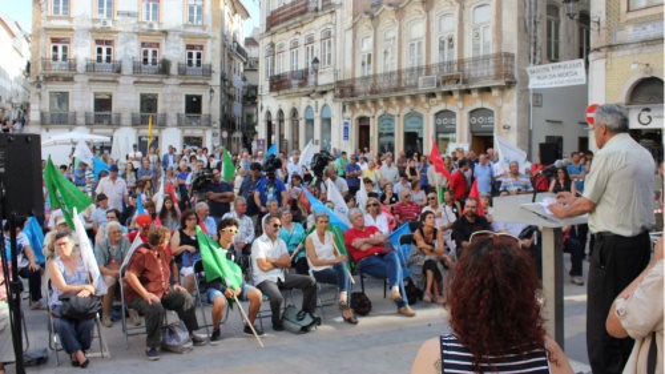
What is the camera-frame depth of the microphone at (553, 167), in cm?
601.6
